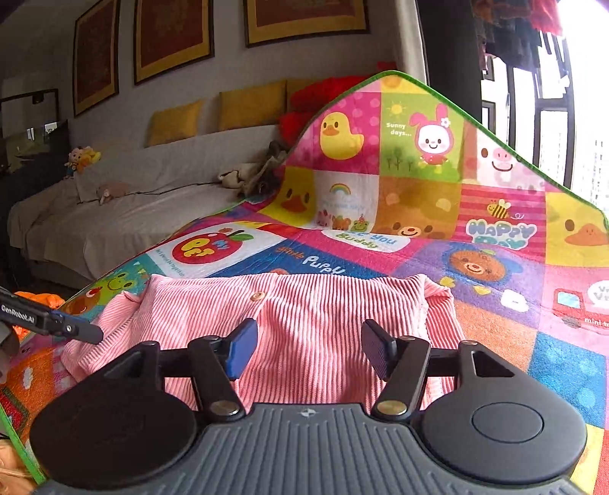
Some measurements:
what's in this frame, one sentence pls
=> A black gripper is held over a red-and-white striped garment lying on a colorful cartoon-patterned mat, with a covered sofa behind it.
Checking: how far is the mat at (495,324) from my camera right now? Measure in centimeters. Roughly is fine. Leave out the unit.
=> 24
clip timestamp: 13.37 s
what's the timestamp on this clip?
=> 13.37 s
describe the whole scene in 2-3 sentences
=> A pink-red striped garment is spread on a bright patchwork mat printed with cartoon animals, right in front of a black two-finger gripper. Behind it is a sofa with a pale cover, yellow cushions and some soft toys, with framed pictures on the wall above. Clothes hang by a bright window at the right, and part of another black device shows at the left edge.
